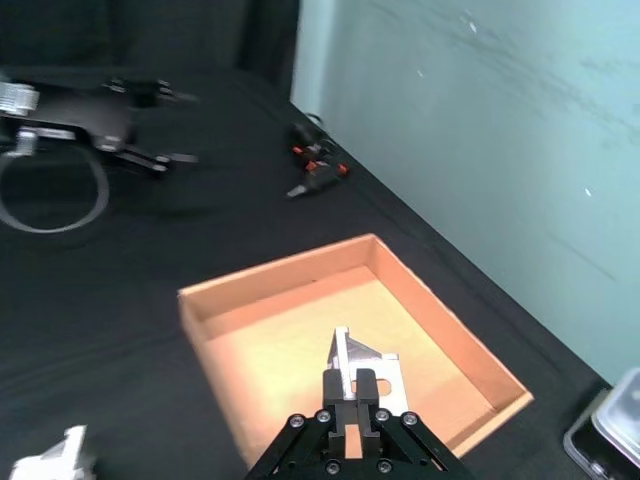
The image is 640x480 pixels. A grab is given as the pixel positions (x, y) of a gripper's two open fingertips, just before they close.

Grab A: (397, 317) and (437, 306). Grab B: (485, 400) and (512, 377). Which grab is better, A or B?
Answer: A

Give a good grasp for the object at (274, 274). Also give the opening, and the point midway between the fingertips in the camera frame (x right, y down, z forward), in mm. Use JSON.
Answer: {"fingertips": [[199, 428], [256, 394]], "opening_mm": 45, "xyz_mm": [-64, 120, 277]}

